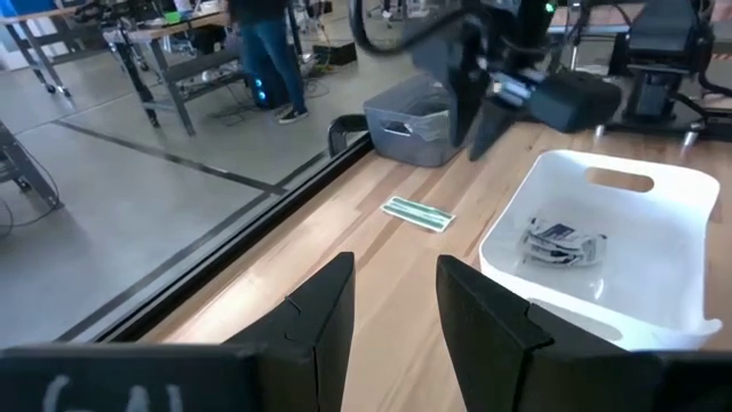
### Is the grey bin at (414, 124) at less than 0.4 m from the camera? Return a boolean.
False

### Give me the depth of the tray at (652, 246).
0.342 m

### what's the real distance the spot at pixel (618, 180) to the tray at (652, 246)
0.069 m

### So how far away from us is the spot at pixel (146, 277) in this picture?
1.786 m

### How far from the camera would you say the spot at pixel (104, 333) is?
0.344 m

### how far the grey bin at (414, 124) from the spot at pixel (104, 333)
0.422 m

